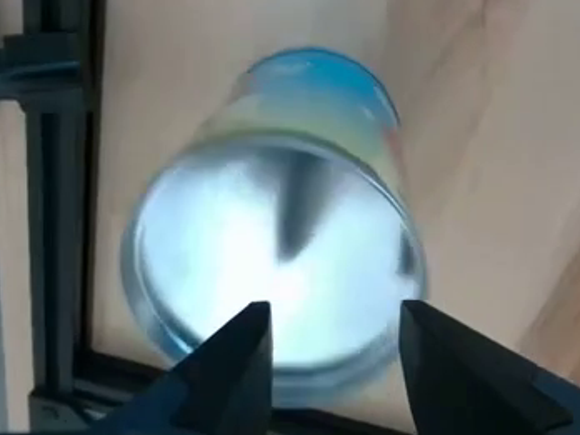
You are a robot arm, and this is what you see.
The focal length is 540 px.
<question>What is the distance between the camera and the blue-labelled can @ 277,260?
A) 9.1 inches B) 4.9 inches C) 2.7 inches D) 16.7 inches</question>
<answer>B)</answer>
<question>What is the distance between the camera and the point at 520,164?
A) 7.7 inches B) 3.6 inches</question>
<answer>A)</answer>
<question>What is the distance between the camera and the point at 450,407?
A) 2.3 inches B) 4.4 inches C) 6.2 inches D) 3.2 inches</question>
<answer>D)</answer>
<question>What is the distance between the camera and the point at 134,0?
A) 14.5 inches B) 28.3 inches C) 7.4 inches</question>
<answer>C)</answer>
